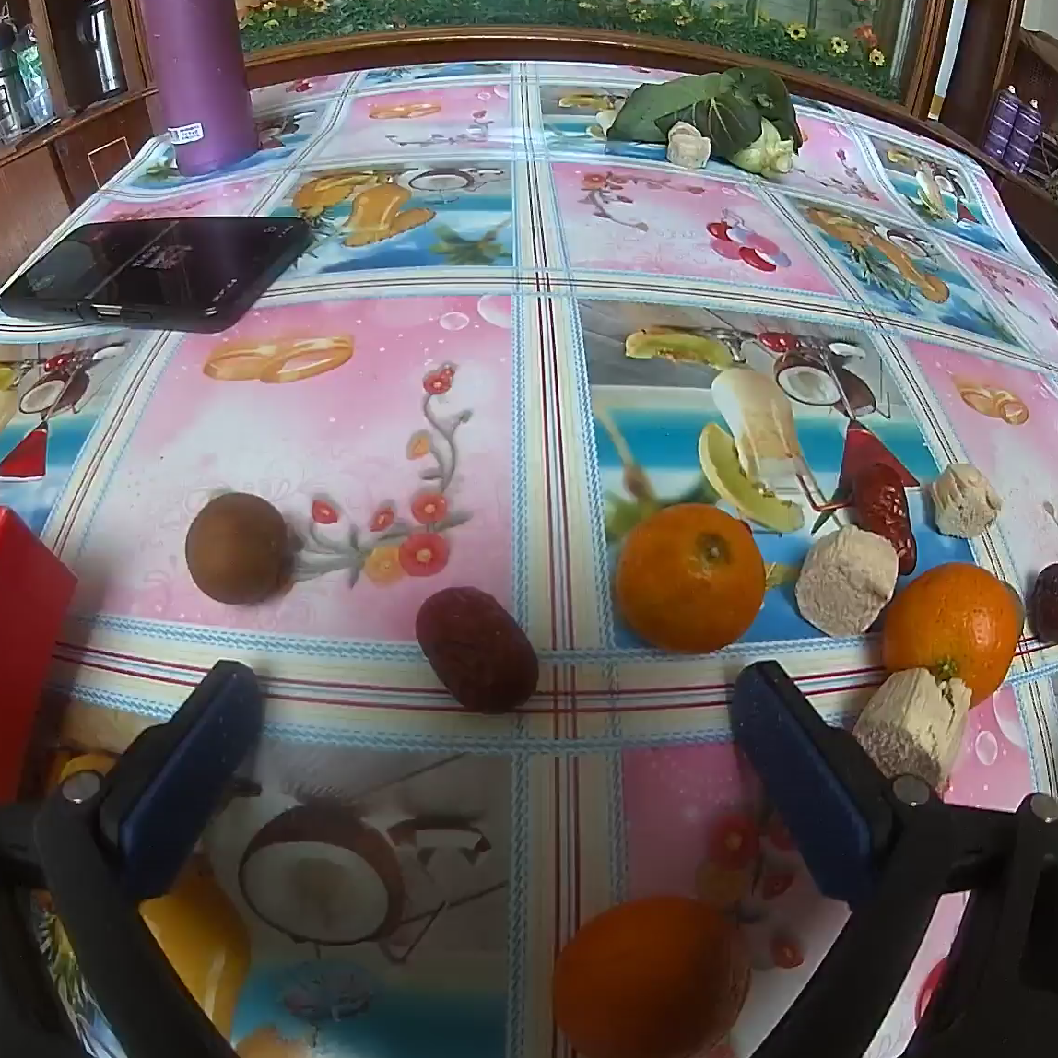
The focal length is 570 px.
[request] Should a person facing the camera turn left to look at the black phone?
(A) no (B) yes
[reply] (A) no
[request] If the photo were flipped upside down, which of the black phone or the wrinkled red date would end up nearer the bottom edge?
(A) the wrinkled red date (B) the black phone
[reply] (B) the black phone
[request] Scanning upward from the bottom edge of the image, which of the black phone or the wrinkled red date do you hit first?
(A) the black phone (B) the wrinkled red date
[reply] (B) the wrinkled red date
[request] As the camera sees it, on which side, left or right, is the brown round fruit @ (x=239, y=548) free to be touched without a sideways swipe also catching the wrinkled red date?
(A) left (B) right
[reply] (A) left
[request] Consider two statements: the wrinkled red date is to the right of the black phone, and the wrinkled red date is to the left of the black phone. Which statement holds, the first claim or the second claim?
(A) the second claim (B) the first claim
[reply] (B) the first claim
